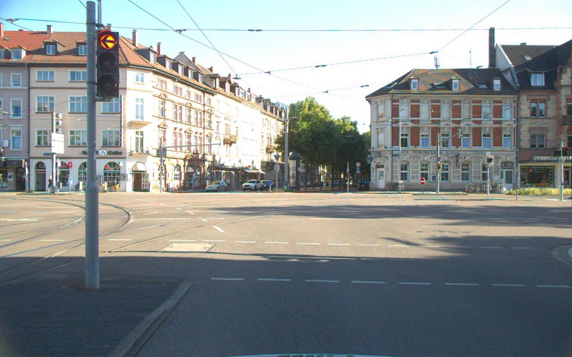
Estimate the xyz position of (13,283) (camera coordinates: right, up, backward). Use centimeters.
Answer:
(-366, -137, -636)

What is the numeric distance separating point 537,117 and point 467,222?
162 ft

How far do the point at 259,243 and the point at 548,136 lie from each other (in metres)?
57.8

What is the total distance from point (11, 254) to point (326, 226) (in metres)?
8.26

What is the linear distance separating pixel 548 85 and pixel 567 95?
7.92 feet

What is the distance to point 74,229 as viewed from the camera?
12832mm

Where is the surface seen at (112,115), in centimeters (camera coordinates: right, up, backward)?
(-2119, 682, -5713)

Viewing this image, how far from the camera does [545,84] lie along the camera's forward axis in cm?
5853

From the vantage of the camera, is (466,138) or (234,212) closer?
(234,212)

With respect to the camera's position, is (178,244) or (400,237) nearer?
(178,244)

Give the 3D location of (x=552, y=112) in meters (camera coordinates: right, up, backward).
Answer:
(31.70, 7.35, -58.24)

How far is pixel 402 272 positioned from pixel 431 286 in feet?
3.14

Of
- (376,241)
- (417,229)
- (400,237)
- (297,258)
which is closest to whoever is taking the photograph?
(297,258)

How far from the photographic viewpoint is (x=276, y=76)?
1989cm

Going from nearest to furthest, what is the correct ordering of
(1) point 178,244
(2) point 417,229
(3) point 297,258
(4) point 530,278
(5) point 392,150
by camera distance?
(4) point 530,278 < (3) point 297,258 < (1) point 178,244 < (2) point 417,229 < (5) point 392,150

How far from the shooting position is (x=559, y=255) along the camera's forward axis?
32.2ft

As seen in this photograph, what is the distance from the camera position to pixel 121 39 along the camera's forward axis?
6.13m

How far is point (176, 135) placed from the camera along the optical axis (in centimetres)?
6556

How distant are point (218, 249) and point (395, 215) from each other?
10.5 m

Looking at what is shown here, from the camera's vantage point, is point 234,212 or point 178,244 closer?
point 178,244

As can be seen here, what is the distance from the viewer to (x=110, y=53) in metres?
6.06

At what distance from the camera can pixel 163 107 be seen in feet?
204

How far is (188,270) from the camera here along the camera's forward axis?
7469mm
